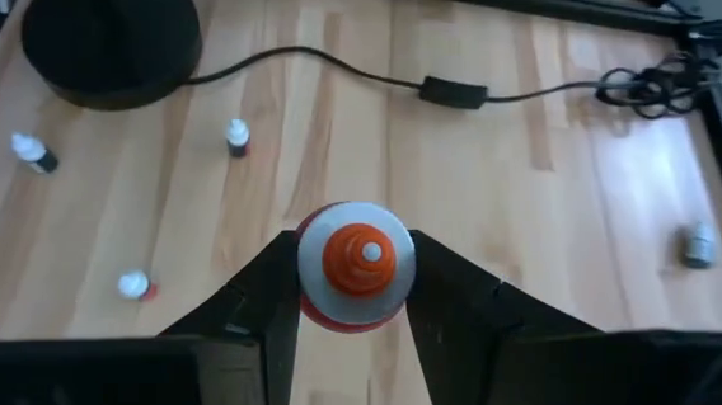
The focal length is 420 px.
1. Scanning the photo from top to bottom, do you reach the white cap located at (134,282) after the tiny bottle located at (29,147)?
yes
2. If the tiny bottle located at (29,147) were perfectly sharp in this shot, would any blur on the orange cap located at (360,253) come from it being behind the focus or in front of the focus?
in front of the focus
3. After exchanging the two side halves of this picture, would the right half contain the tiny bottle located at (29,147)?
yes
